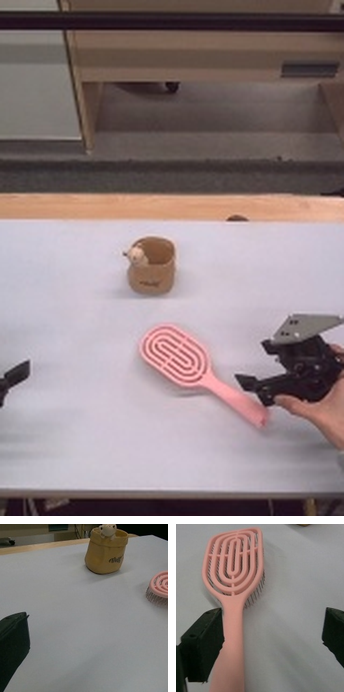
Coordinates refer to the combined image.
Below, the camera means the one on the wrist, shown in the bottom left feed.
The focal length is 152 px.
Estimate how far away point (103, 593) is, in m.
0.275
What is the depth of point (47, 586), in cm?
27.2
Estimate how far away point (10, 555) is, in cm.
34.7
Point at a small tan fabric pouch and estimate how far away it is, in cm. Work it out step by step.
Pixel: (106, 553)
Edges: (88, 544), (124, 553)
Apparent size = sqrt((124 - 88)**2 + (553 - 544)**2) = 37 px
Physical size ~ 7.5 cm
Distance = focal length * physical size / apparent size = 152 * 7.5 / 37 = 30.8 cm
